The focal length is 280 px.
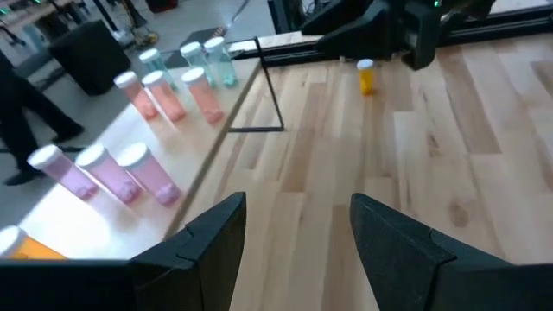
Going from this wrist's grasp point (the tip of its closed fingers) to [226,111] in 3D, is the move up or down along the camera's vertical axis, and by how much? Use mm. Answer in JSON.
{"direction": "up", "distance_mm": 75}

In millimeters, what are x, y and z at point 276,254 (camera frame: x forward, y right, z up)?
(358, -2, -124)

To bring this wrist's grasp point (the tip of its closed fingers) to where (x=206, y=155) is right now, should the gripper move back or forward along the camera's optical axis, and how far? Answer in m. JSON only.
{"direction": "forward", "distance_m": 0.184}

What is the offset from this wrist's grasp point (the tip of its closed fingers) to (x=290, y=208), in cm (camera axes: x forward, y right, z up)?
(29.1, 0.8, -5.4)

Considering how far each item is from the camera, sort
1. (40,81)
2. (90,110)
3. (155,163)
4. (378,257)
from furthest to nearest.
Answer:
(40,81) → (90,110) → (155,163) → (378,257)

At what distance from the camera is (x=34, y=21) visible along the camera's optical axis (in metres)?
2.79

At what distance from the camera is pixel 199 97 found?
1.023ft

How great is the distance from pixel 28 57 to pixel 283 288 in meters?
3.71

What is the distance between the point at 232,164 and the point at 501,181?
0.39m

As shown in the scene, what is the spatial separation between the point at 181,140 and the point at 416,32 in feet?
0.88

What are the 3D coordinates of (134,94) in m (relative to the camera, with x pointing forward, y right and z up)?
(0.350, -0.181, 0.079)

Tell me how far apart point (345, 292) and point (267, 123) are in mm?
338

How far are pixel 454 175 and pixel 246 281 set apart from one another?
0.991 feet

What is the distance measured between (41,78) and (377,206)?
13.642 feet

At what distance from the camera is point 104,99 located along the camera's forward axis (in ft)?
9.40

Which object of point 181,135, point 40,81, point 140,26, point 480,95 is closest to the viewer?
point 181,135

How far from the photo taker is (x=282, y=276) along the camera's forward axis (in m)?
0.34

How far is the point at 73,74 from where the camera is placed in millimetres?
2925

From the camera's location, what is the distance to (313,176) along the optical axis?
42.9 cm

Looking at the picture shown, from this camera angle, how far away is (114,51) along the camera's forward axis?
3149mm

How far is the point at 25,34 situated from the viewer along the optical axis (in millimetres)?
2901

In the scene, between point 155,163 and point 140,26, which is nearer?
point 155,163

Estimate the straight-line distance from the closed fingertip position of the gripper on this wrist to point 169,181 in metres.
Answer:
0.18

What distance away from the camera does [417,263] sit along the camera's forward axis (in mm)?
66

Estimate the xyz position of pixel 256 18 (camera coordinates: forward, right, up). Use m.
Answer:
(3.279, -0.259, 1.637)

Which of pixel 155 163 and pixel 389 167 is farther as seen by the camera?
pixel 389 167

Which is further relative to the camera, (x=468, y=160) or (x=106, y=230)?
(x=468, y=160)
